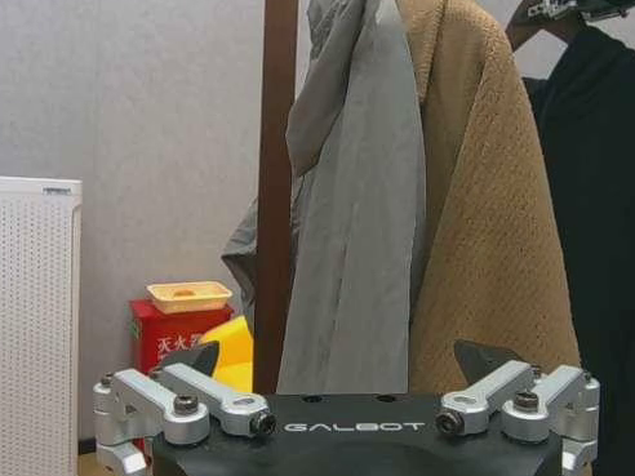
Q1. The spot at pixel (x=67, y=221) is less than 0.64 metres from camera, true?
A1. No.

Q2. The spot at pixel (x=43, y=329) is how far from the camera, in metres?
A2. In camera coordinates, the spot at pixel (x=43, y=329) has a depth of 1.513 metres.

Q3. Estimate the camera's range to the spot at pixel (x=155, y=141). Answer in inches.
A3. The distance from the camera to the spot at pixel (x=155, y=141) is 77.4 inches.

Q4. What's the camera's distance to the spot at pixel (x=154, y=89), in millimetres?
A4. From where the picture was taken, the spot at pixel (x=154, y=89) is about 1932 millimetres away.

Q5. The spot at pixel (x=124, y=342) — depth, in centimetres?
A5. The distance from the camera to the spot at pixel (x=124, y=342) is 202.1 centimetres.

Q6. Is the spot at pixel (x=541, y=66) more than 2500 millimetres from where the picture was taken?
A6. No.

